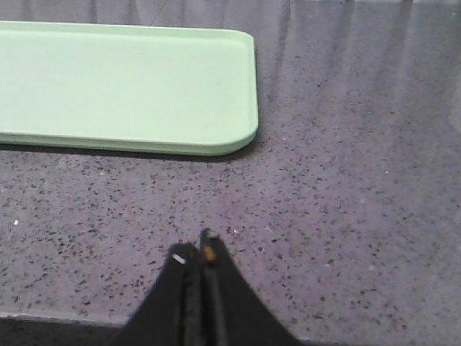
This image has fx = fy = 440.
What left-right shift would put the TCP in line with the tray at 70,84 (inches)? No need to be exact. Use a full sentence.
Relative to the jaws, the side-to-side position of the tray at 70,84 is 4 in to the left.

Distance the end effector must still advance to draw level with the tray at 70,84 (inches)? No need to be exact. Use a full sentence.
The tray at 70,84 lies ahead of the gripper tips, along the gripper axis, by 11 in.

